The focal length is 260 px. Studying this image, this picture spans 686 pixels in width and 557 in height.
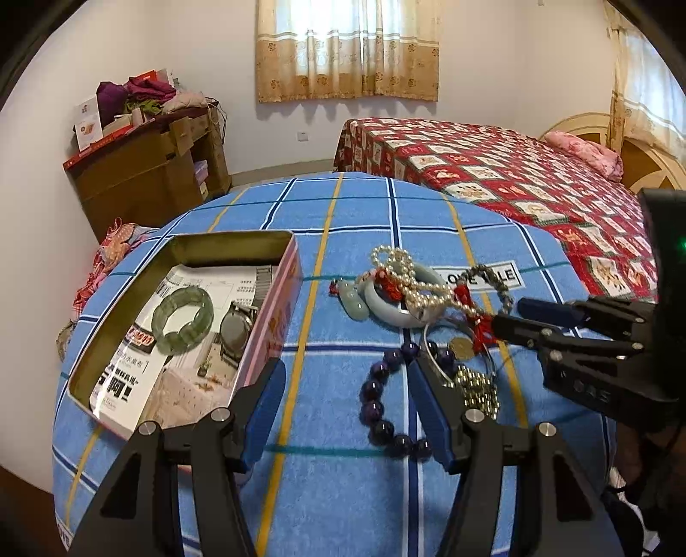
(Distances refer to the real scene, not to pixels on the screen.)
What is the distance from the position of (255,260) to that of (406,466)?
218mm

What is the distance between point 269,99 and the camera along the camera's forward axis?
153.2 cm

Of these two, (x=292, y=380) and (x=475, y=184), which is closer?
(x=292, y=380)

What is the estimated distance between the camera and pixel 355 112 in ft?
5.936

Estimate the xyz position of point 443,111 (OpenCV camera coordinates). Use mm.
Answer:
(881, -1669, 1846)

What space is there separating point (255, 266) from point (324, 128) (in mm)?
2116

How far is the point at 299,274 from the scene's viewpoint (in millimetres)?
228

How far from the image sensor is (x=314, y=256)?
0.267 metres

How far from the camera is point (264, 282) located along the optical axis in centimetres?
23.5

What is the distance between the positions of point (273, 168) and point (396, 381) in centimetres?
227.6

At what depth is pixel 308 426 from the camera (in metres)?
0.148

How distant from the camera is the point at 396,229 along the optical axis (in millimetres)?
291

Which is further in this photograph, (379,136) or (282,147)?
(282,147)

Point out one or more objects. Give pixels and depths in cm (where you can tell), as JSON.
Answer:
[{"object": "steel watch", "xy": [236, 330], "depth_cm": 17.1}, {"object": "green stone bangle", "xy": [185, 319]}, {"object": "pink tin", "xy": [275, 317], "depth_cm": 17.3}, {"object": "dark purple bead bracelet", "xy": [382, 394]}]

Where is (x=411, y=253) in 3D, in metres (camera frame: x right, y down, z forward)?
(0.068, -0.044, 0.266)

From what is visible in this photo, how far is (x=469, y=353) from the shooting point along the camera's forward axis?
18.0 centimetres

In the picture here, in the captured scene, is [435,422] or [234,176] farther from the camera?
[234,176]

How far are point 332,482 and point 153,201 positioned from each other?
1.271 meters
